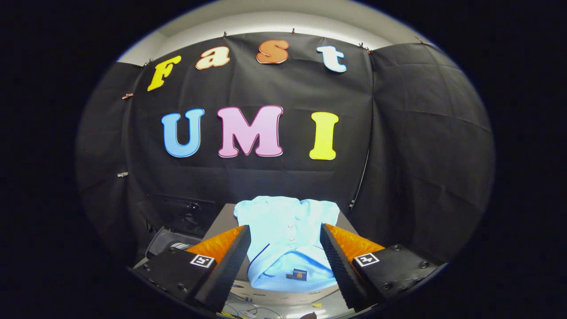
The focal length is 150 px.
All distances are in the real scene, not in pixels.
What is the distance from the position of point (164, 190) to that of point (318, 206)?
1.038 m

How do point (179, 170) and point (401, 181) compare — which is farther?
point (179, 170)

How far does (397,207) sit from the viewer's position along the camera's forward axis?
601 mm

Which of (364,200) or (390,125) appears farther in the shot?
(364,200)

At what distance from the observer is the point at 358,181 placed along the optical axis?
2.932 feet

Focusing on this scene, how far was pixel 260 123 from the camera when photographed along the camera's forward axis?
2.412ft

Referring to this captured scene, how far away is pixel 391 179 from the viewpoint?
66.1cm

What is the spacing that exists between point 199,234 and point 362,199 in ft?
3.288

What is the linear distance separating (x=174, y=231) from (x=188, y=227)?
0.358 feet

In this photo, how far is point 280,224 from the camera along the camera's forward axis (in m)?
0.321

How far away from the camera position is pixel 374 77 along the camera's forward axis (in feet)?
2.106

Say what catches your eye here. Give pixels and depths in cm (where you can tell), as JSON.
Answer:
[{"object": "pale blue polo shirt", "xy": [288, 239], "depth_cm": 26.2}, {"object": "square black-and-white marker", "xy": [202, 260], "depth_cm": 5.8}, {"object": "small dark label", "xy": [299, 274]}, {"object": "grey bench", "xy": [221, 221], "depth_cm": 36.8}]

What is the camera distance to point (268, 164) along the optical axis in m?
0.798

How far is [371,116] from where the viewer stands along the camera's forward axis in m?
0.747

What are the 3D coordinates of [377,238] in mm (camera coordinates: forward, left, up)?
(691, -591, -546)

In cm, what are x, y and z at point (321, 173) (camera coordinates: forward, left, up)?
(84.3, -20.4, -5.7)

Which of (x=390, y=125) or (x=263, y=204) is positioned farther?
(x=390, y=125)

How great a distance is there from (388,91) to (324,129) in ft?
1.634
